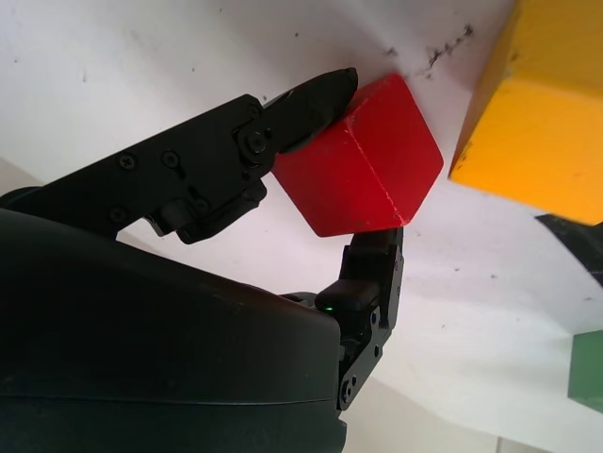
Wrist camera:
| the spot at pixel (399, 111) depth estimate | 14 cm. |
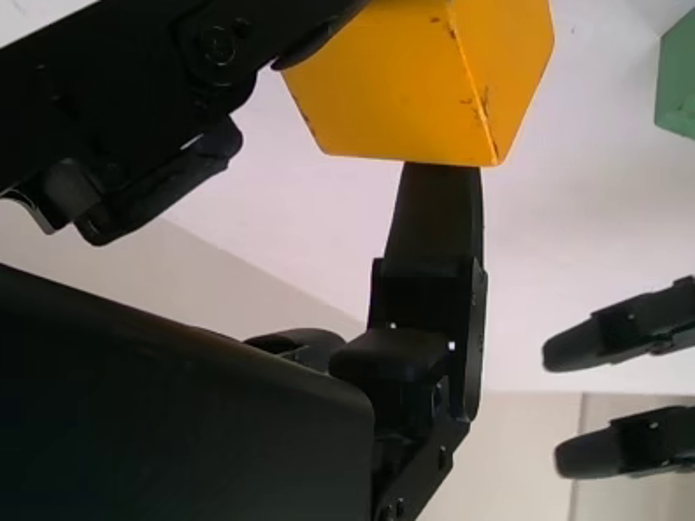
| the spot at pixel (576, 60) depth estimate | 35 cm. |
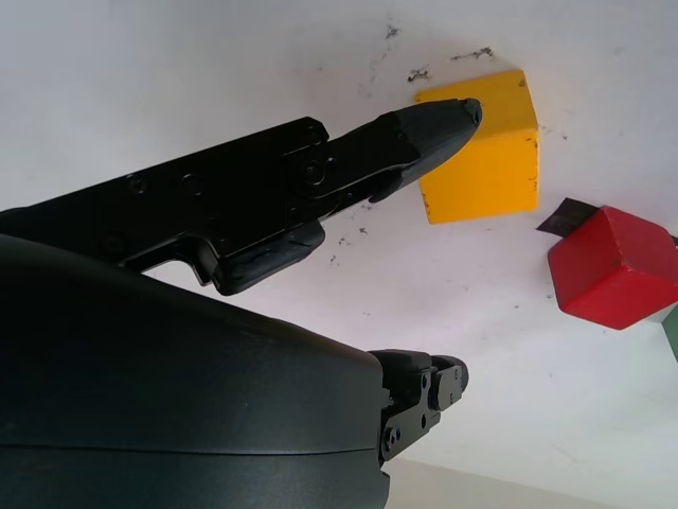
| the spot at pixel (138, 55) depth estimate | 20 cm. |
